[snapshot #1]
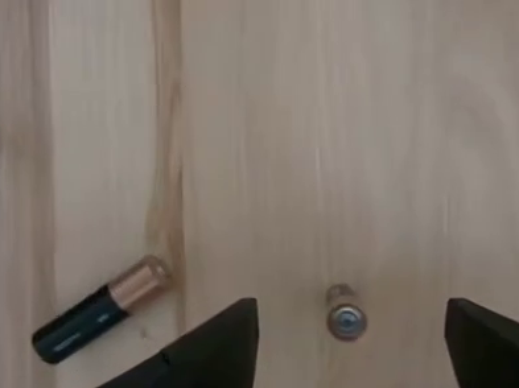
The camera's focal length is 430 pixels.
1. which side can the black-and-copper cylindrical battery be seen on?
Left.
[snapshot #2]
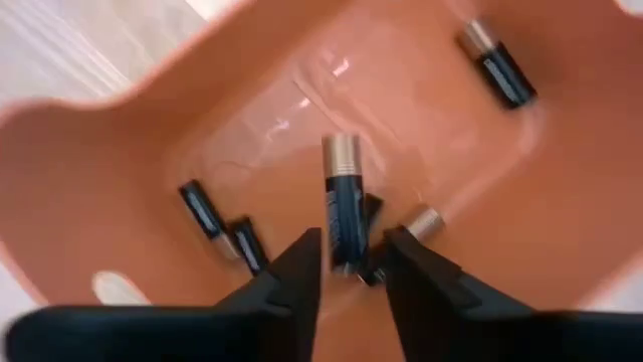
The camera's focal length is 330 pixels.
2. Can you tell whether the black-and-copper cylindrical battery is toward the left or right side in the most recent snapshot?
Right.
